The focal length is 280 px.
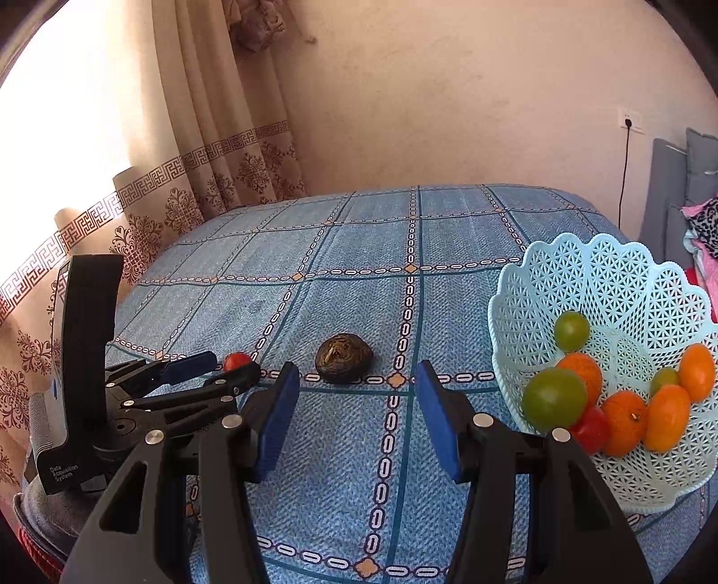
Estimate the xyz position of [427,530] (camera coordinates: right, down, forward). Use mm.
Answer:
(39, 125, 105)

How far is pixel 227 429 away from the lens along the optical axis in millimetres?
70

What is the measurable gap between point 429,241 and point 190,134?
0.65m

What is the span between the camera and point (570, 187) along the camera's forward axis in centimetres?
85.5

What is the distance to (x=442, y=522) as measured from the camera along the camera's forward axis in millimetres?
107

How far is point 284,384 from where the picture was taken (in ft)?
0.33

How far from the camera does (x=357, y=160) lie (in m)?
1.05

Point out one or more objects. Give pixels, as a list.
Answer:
- pale lattice basket [597,288]

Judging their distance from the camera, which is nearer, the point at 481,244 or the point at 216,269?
the point at 481,244

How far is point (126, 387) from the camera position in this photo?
133mm

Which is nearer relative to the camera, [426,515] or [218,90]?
[426,515]

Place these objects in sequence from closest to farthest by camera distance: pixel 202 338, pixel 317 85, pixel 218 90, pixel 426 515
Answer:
pixel 426 515, pixel 202 338, pixel 218 90, pixel 317 85

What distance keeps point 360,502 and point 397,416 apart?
6.2 centimetres

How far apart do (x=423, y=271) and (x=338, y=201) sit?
0.28 metres

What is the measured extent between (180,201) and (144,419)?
0.63 meters

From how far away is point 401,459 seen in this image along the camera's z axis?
14.2 centimetres

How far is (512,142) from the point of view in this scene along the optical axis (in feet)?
2.74

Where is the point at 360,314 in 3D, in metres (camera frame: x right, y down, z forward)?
(0.004, 0.015, 0.247)
